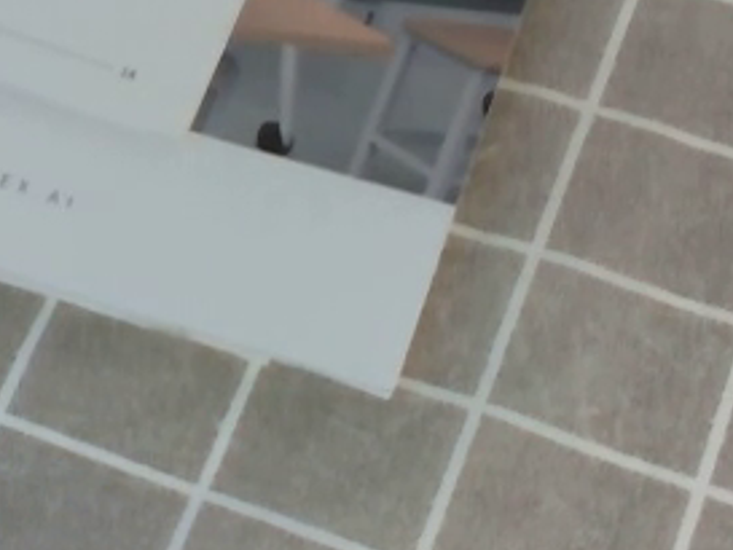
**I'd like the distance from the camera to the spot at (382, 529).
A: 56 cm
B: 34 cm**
B: 34 cm

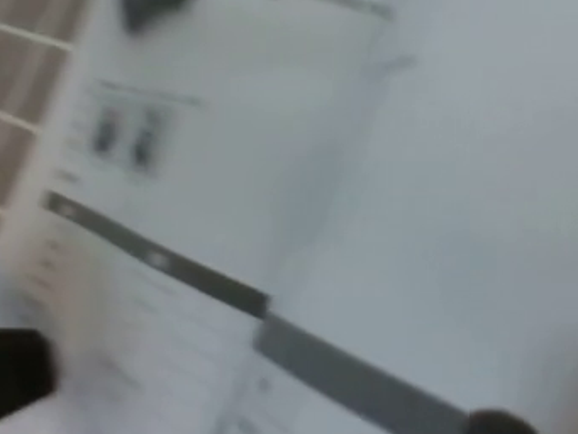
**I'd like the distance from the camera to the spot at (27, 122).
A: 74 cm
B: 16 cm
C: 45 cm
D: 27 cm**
C: 45 cm

